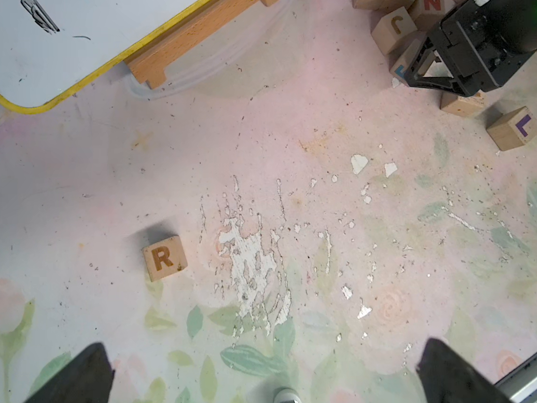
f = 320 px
What would it take, sideways and vertically, for the arm to point at the plain-faced block at (395, 27)?
Answer: right 0.140 meters, up 0.057 meters
Exercise: find the lateral displacement from the fingertips to the wood block at (166, 257).
Answer: left 0.088 meters
0.23 meters forward along the gripper axis — would that still leave it short of the plain-faced block at (395, 27)? True or false?
Answer: true
From where this photo was taken, how far away is the wood block at (166, 257)?
Answer: 0.286 meters
